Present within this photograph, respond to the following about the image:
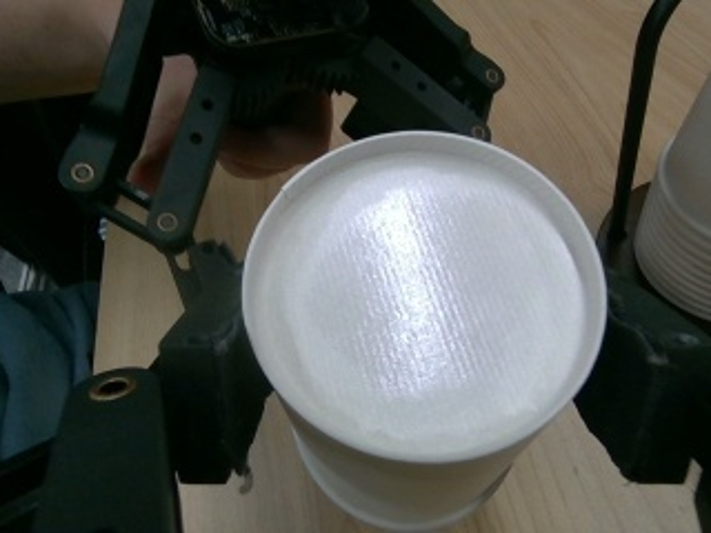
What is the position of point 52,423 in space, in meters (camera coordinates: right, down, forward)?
(-0.152, 0.079, 0.247)

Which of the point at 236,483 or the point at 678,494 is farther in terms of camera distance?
the point at 236,483

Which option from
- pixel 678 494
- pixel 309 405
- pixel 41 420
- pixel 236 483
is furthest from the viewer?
pixel 41 420

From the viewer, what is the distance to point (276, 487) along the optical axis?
8.51 inches

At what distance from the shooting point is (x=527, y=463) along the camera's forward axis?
7.63 inches

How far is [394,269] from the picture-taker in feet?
0.256

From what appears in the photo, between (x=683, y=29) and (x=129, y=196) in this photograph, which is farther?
(x=683, y=29)

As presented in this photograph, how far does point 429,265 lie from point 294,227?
0.023 meters

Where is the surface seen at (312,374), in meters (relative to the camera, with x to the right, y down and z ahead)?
(-0.006, 0.016, 0.071)

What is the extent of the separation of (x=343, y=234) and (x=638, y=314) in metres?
0.049

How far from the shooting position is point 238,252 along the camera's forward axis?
304 millimetres

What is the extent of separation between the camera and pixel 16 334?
287 mm

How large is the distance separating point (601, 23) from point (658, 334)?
355 mm

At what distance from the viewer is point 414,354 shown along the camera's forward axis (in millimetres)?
71

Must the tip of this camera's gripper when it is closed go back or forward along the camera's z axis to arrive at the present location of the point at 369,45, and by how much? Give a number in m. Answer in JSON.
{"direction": "forward", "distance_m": 0.025}

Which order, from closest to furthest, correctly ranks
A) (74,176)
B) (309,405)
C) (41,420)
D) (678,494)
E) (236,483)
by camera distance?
(309,405)
(74,176)
(678,494)
(236,483)
(41,420)

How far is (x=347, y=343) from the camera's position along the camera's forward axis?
73 mm

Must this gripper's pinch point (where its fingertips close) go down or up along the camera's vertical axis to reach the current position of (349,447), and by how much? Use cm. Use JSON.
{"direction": "down", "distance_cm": 1.8}

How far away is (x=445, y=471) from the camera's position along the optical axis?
67mm

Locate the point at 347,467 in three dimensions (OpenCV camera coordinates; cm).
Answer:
(-0.1, 3.1, 7.5)

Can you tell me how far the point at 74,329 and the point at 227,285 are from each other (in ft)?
0.893

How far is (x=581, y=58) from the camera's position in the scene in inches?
12.77

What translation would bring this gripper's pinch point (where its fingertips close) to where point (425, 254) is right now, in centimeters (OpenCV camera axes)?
(-0.2, -0.8, -3.3)

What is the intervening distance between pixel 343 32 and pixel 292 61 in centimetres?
1.6

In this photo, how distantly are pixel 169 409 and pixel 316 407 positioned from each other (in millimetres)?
21

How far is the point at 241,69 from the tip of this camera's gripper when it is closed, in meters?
0.077
